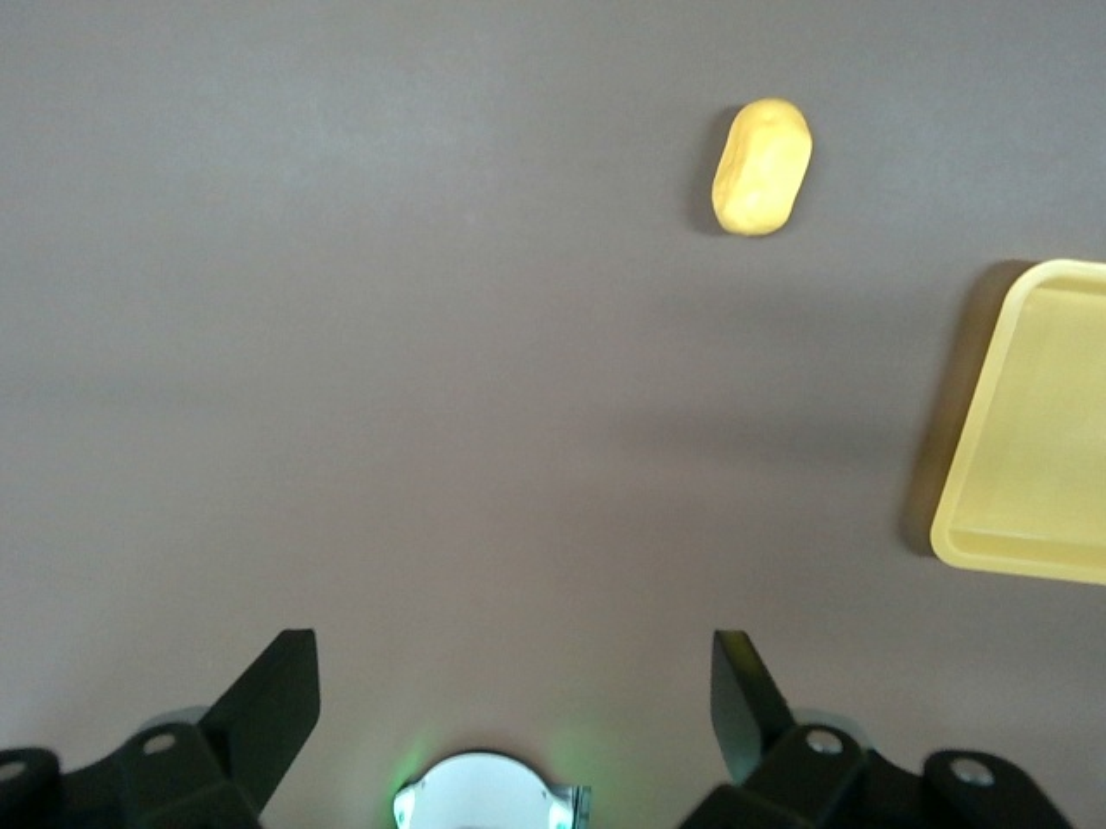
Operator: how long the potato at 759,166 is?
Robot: Judging from the image, the potato at 759,166 is about 0.092 metres long.
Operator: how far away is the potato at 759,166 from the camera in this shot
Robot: The range from the camera to the potato at 759,166 is 0.458 metres.
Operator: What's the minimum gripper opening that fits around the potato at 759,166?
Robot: The physical width of the potato at 759,166 comes out to 0.062 metres.
